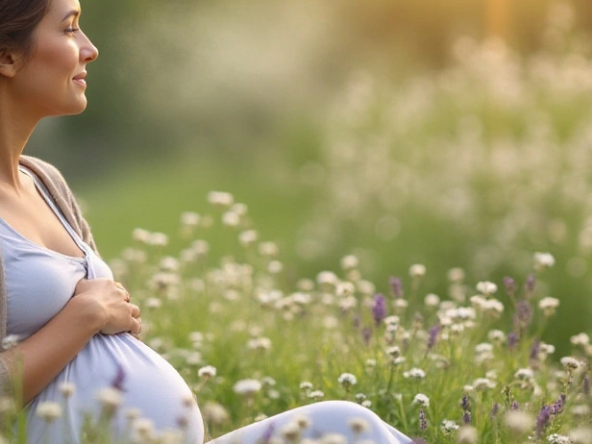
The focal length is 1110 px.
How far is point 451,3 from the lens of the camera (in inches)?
719

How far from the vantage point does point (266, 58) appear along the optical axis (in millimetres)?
18657

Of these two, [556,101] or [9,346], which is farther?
[556,101]

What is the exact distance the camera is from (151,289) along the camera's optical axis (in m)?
5.03

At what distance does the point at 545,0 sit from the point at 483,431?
49.7 feet

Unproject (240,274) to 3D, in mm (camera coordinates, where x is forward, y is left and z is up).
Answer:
(5015, 250, -237)

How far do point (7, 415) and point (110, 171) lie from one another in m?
19.1

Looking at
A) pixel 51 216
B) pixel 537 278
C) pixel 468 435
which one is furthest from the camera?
pixel 537 278

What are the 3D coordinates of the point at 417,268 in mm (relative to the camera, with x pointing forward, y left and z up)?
(4123, -453, -174)

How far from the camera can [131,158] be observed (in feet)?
70.8

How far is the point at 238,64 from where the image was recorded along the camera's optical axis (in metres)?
18.9

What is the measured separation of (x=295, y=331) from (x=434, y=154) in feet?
17.0

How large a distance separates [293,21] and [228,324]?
593 inches

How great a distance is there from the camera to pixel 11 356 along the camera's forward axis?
263 cm

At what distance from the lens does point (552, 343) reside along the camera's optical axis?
21.8 feet

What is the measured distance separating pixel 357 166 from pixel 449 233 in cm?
190

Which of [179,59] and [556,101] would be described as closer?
[556,101]

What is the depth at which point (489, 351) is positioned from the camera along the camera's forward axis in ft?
12.8

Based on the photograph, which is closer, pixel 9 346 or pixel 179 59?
pixel 9 346

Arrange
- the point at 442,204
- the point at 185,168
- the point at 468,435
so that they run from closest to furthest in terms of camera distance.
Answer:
1. the point at 468,435
2. the point at 442,204
3. the point at 185,168

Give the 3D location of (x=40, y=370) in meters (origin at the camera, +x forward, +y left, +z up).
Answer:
(2.70, 0.62, -0.36)

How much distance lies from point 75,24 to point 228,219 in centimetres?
181

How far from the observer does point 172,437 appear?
2.20 m
